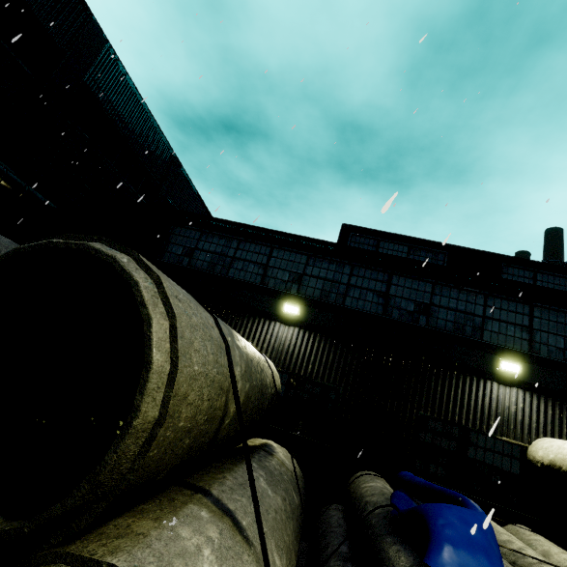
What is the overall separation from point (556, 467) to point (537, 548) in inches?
64.5

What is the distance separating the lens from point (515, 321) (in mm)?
8699

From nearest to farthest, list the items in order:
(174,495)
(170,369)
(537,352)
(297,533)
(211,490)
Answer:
(170,369) < (174,495) < (211,490) < (297,533) < (537,352)

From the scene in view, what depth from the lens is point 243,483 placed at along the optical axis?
359 centimetres

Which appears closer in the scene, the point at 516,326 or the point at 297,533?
the point at 297,533

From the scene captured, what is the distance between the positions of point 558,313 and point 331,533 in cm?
829

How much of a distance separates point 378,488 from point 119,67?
65.4 feet

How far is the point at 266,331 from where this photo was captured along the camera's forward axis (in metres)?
9.25

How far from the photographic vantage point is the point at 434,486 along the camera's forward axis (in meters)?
4.86

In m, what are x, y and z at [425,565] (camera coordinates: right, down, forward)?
(1.47, 2.93, 3.19)

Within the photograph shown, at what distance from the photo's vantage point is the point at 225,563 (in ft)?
7.04

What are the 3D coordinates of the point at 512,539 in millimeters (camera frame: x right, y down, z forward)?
(3967, 4452, 5343)

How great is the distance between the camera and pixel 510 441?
7.70 metres

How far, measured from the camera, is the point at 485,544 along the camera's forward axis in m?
3.29

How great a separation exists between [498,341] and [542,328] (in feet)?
4.04

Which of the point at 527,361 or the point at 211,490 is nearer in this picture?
the point at 211,490

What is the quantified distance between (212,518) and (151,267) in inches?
82.9

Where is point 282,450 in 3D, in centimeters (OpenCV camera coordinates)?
(-3, 344, 630)

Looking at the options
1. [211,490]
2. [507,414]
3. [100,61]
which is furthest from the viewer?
[100,61]

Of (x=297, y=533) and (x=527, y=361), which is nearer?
(x=297, y=533)

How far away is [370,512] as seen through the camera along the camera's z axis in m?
4.96

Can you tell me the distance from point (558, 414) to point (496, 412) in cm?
144

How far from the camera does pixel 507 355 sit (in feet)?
27.1
